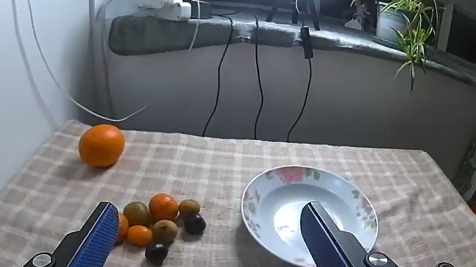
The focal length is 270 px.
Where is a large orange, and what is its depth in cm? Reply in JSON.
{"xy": [101, 144], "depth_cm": 37.9}
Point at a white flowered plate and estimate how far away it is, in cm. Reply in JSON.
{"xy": [274, 197], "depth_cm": 34.5}
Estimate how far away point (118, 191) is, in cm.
35.6
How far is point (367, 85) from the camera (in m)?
0.553
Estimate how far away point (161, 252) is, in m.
0.259
